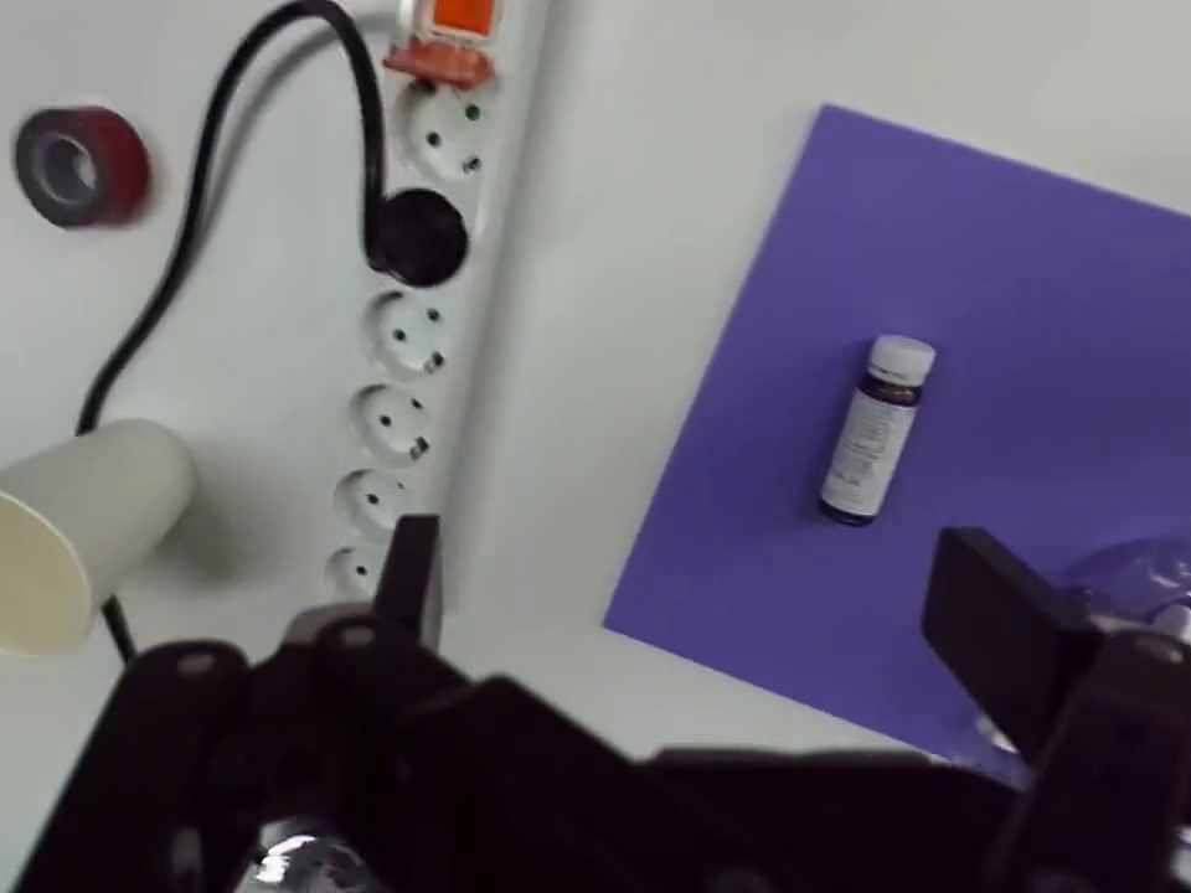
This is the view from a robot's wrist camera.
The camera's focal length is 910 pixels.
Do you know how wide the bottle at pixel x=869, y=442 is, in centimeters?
2.5 centimeters
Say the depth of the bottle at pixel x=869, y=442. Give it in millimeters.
363 millimeters
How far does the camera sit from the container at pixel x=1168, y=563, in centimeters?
38.0 centimeters
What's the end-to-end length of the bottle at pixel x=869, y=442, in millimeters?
79 millimeters
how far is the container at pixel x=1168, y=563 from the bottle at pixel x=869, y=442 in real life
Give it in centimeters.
14.1 centimeters
